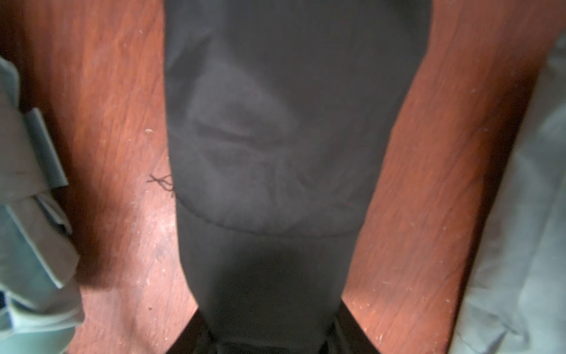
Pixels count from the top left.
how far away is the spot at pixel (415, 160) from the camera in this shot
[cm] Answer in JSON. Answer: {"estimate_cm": 9}
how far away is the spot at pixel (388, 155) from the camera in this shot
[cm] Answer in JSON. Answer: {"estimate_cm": 9}
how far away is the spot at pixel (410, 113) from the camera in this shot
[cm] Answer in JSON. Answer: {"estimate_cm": 8}
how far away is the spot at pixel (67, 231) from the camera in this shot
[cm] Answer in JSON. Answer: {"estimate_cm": 8}
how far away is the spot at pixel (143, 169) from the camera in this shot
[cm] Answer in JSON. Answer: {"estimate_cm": 9}
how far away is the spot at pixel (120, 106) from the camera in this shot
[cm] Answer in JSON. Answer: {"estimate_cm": 8}
